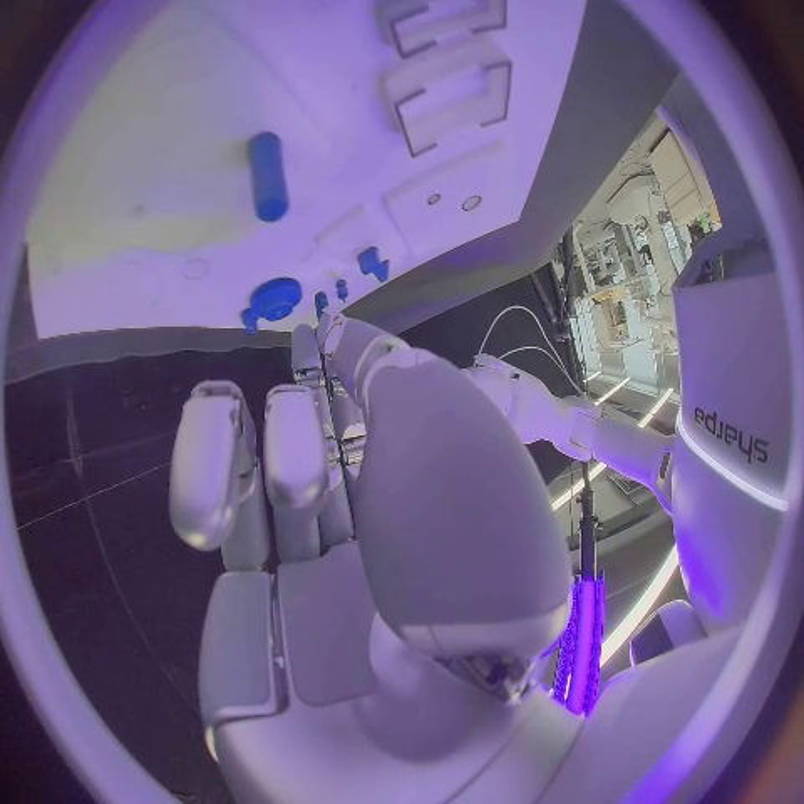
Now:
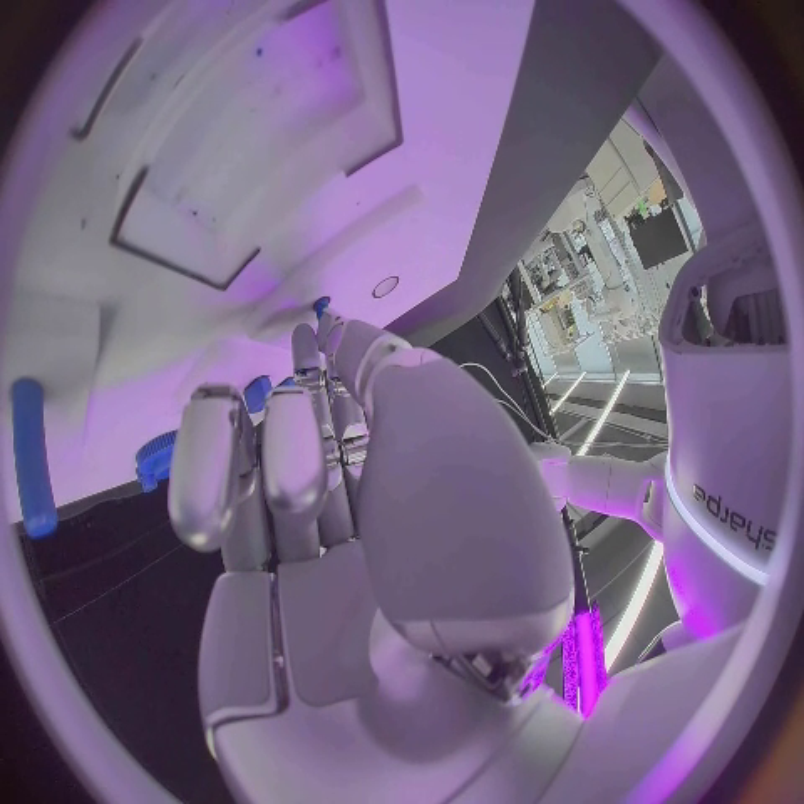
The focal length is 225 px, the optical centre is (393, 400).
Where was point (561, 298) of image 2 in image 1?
[616, 293]
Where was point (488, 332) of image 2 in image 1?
[537, 293]
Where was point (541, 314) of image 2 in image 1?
[593, 304]
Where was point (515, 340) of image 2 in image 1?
[562, 307]
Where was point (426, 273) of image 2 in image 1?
[496, 205]
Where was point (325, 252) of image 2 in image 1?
[447, 162]
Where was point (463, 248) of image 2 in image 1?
[524, 193]
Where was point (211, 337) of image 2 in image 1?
[364, 193]
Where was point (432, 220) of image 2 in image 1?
[507, 163]
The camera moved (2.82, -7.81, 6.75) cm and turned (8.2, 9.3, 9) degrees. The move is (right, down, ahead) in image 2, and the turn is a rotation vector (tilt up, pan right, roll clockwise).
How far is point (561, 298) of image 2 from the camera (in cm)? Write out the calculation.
Same point in image 1: (616, 293)
Lens distortion: too large to triangulate
Estimated depth ~ 250.4 cm
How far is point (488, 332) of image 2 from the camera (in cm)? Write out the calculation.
Same point in image 1: (537, 293)
Lens distortion: too large to triangulate
Estimated depth ~ 67.6 cm
